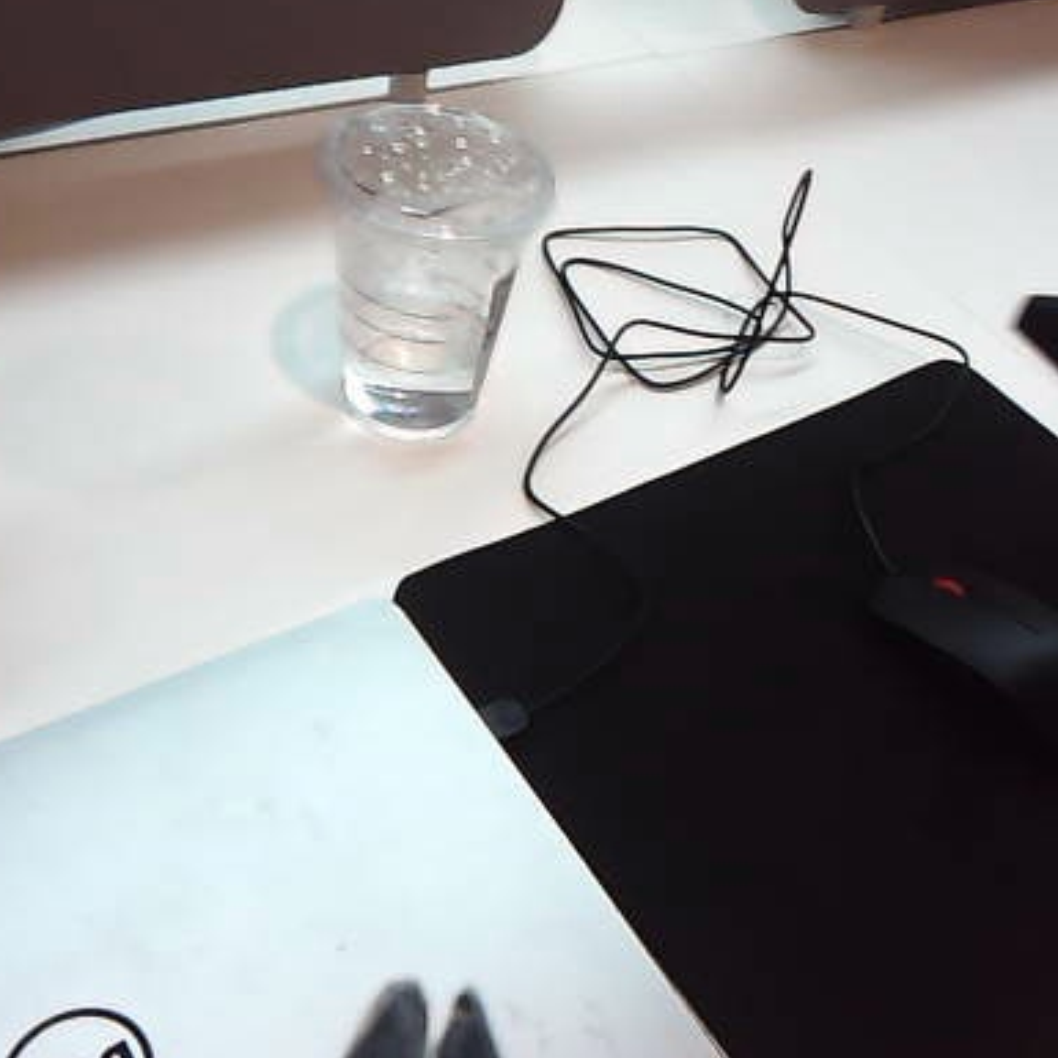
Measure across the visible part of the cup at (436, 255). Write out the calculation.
Actual span ≈ 14.2 cm
Edge pixels: (436, 105), (436, 435)
Apparent span = 435 - 105 = 330 px
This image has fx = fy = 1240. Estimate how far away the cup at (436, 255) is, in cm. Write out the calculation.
Distance = focal length × actual span / apparent span = 1240 × 14.2 / 330 = 53.4 cm
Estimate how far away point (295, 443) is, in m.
0.553
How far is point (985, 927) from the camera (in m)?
0.445
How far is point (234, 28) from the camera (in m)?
0.662
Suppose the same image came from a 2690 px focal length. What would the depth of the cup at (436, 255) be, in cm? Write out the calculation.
Distance = focal length × actual span / apparent span = 2690 × 14.2 / 330 = 115.8 cm
